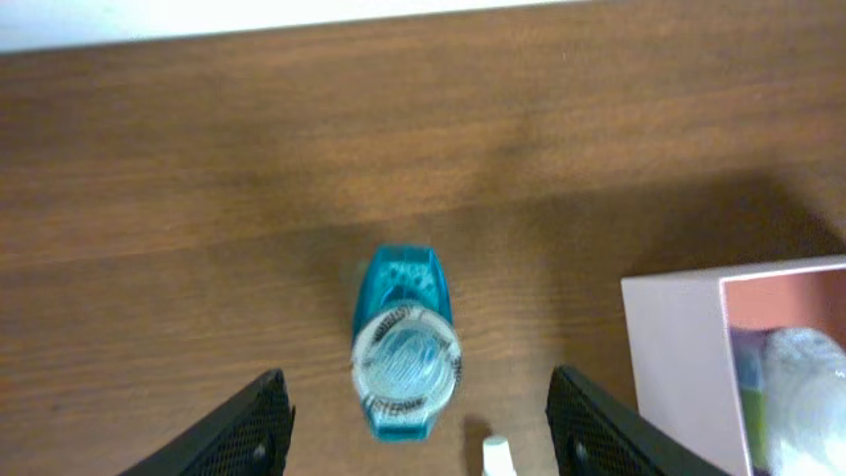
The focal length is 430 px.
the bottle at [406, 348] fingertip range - 0.04 meters
